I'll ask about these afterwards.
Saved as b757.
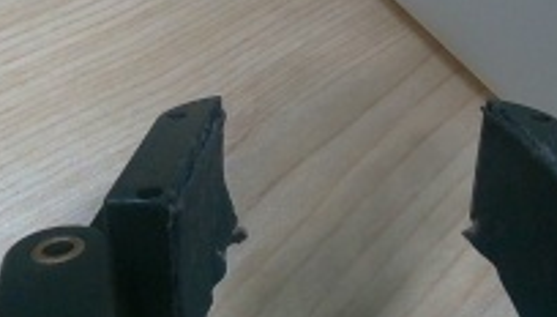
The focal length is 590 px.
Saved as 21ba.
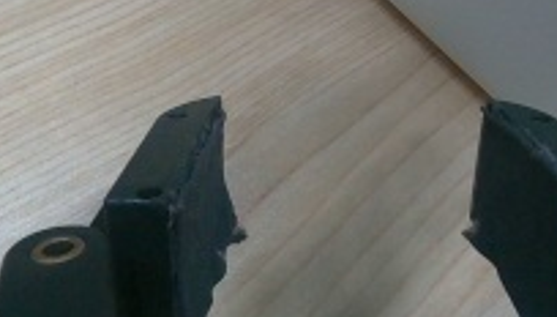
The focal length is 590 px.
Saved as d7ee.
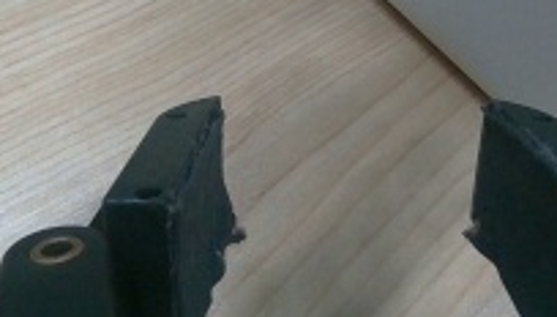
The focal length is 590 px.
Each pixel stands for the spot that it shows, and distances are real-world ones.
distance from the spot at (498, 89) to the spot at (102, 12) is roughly 105 mm
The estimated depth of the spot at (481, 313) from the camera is 125 mm.
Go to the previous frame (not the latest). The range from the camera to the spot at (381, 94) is 149 mm.
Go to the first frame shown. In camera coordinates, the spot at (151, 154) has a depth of 85 mm.
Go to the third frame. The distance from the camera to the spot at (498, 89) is 140 mm.
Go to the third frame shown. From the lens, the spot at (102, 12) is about 160 mm away.
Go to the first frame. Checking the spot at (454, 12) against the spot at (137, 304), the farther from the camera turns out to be the spot at (454, 12).
